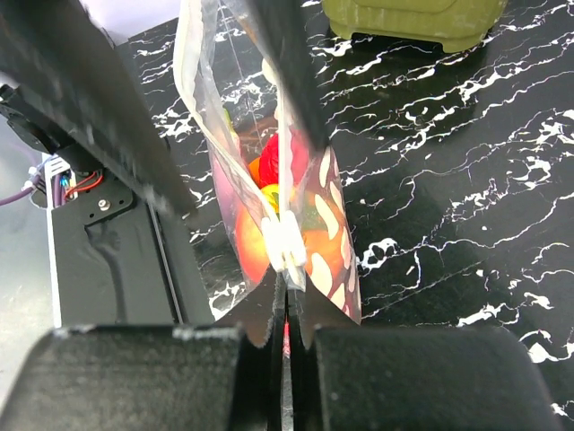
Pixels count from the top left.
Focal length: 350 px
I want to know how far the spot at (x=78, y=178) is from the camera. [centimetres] roughly 46.4cm
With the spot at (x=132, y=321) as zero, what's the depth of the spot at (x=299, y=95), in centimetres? roughly -28.4cm
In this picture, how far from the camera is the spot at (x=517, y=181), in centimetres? roughly 37.3cm
